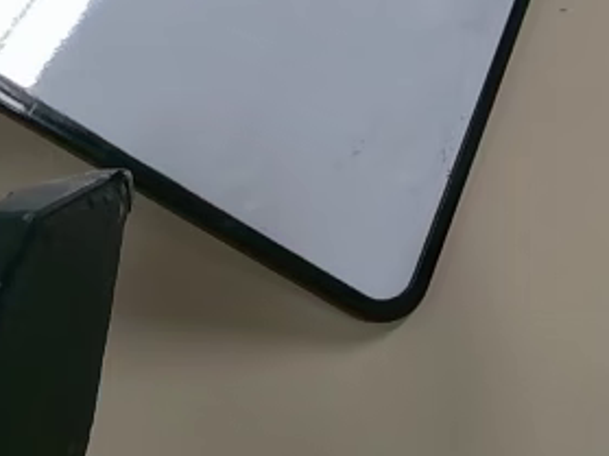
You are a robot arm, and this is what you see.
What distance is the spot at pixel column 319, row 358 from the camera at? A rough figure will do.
That's 20 cm.
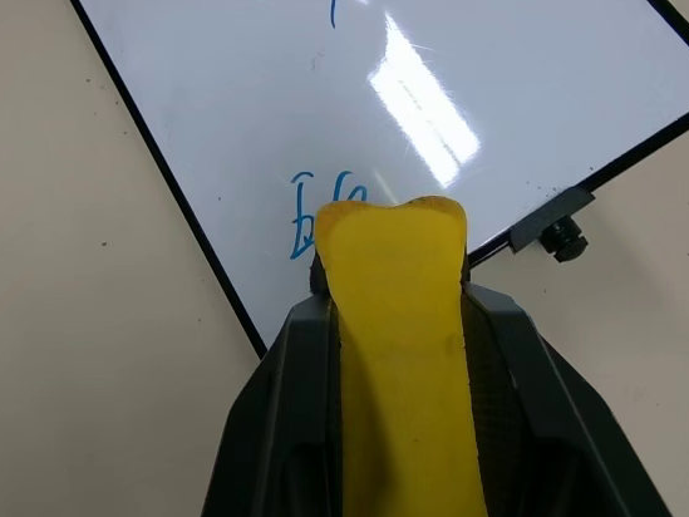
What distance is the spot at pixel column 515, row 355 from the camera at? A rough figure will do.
That's 7 cm.
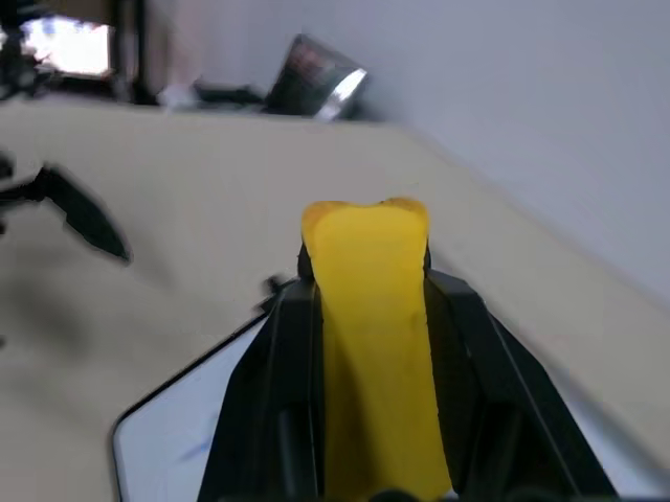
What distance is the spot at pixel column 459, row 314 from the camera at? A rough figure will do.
That's 7 cm.
